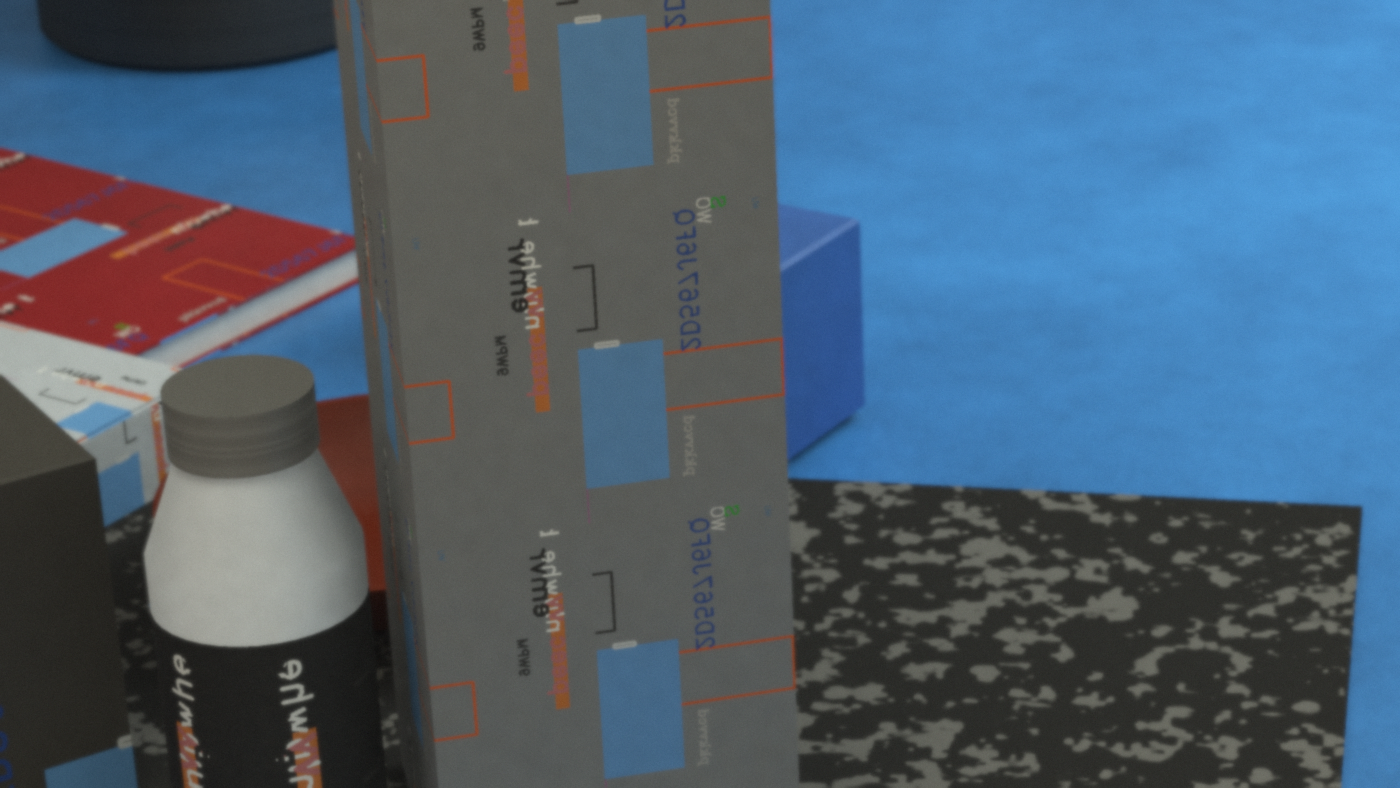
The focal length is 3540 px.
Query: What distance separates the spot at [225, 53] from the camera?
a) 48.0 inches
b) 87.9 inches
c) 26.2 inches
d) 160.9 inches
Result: a
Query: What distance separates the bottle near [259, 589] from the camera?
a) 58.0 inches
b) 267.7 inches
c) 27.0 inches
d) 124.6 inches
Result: c
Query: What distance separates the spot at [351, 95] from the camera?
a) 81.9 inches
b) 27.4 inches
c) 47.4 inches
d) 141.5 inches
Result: b
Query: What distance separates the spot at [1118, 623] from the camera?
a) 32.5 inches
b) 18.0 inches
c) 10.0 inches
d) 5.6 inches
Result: a
